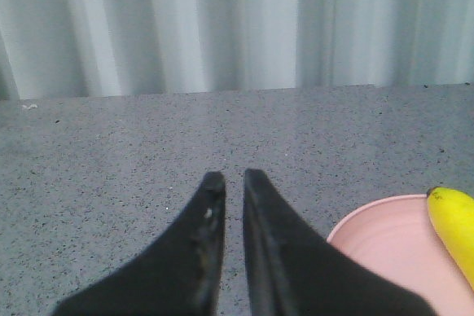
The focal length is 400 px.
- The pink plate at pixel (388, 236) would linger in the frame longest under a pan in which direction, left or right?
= right
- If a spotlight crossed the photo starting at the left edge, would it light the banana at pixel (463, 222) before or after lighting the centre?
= after
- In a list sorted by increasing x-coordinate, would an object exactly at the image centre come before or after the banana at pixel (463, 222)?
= before
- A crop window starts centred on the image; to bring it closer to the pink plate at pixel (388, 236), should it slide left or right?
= right
